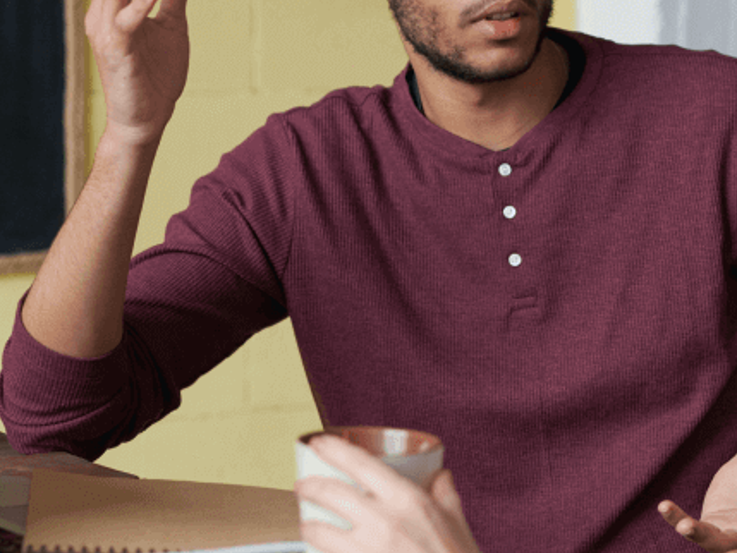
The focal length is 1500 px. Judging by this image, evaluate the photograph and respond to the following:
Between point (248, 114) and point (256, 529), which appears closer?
point (256, 529)

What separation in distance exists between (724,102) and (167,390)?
1.99 ft

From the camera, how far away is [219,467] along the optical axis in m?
1.57

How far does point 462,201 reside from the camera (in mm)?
1472

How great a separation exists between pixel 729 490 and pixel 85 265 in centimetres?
57

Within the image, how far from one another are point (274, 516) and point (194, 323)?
0.37 meters

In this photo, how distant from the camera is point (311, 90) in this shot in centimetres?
172

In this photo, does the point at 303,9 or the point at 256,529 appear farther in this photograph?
the point at 303,9

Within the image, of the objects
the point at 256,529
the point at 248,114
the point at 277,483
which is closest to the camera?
the point at 256,529

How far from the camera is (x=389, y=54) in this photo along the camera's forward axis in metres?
1.72

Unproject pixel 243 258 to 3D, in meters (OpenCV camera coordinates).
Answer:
(-0.12, -0.02, 1.49)

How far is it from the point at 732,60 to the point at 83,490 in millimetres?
749

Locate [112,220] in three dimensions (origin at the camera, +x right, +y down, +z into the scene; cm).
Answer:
(-21, -5, 124)

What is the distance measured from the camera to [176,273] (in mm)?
1447

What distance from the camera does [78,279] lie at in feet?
4.14

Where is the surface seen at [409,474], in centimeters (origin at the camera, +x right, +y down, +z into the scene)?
(2, 11, 84)

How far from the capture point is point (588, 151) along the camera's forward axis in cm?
146

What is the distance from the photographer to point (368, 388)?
1485 millimetres

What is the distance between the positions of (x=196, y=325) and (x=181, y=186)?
31 centimetres

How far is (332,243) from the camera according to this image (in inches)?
58.7

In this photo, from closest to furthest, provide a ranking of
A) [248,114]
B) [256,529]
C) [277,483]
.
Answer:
[256,529] < [277,483] < [248,114]

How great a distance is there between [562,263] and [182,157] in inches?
19.7
